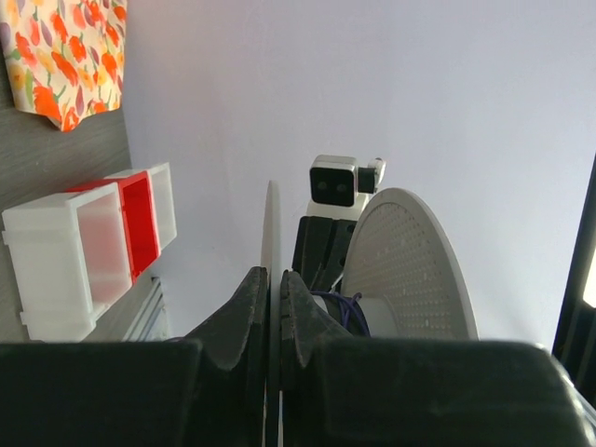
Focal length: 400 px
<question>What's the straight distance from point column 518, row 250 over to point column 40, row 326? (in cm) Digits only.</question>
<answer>90.6</answer>
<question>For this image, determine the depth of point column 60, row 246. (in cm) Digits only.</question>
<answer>39.3</answer>
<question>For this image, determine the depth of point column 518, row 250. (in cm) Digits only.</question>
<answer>90.5</answer>
